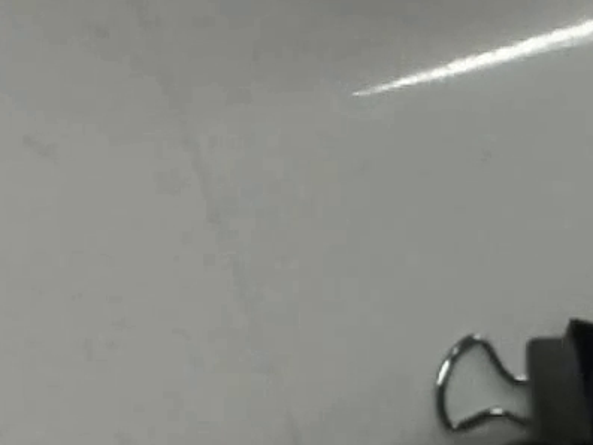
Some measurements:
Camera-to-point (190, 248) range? ~156 mm
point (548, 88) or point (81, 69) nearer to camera point (81, 69)
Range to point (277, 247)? ~161 mm
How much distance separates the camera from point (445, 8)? ~171 mm
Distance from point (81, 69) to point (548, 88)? ~74 mm
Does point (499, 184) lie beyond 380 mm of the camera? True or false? false
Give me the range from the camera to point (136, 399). ~154 mm
